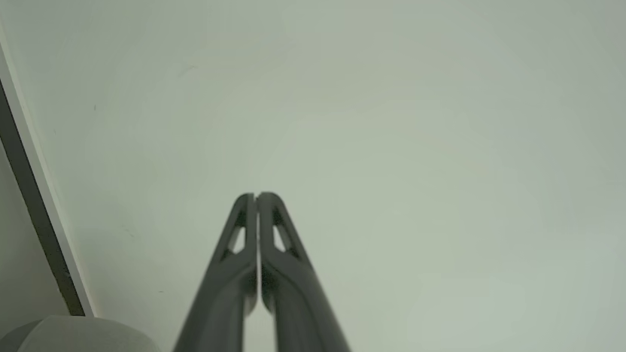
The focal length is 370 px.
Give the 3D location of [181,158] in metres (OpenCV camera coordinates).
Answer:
(-0.251, -0.034, 0.678)

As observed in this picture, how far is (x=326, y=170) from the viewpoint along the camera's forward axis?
0.73 meters

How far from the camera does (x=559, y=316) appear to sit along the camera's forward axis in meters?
1.01

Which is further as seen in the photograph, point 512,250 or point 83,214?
point 512,250

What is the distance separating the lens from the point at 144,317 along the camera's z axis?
893 mm

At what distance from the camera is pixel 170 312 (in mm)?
892

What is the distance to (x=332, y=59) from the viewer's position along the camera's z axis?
0.62 meters

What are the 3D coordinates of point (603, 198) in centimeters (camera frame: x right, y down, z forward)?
(58.6, 4.5, 82.9)

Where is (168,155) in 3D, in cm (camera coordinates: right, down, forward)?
(-27.4, -4.0, 67.1)

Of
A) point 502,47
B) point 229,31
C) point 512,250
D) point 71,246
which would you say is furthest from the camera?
point 512,250

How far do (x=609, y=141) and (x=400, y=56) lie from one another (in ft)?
1.46

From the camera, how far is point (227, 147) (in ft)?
2.22

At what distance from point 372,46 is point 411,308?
0.65 metres

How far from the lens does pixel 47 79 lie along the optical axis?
1.861 feet

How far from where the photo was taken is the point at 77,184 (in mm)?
679

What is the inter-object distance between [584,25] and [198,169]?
697 mm

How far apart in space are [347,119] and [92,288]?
728 mm

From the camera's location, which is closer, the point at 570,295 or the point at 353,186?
the point at 353,186

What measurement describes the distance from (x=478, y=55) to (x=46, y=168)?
821 millimetres

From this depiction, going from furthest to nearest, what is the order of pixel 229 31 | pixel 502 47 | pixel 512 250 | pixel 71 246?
pixel 512 250
pixel 71 246
pixel 502 47
pixel 229 31

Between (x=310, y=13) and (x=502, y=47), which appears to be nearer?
(x=310, y=13)

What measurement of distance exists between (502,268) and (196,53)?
81.0 centimetres

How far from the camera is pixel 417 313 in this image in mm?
965
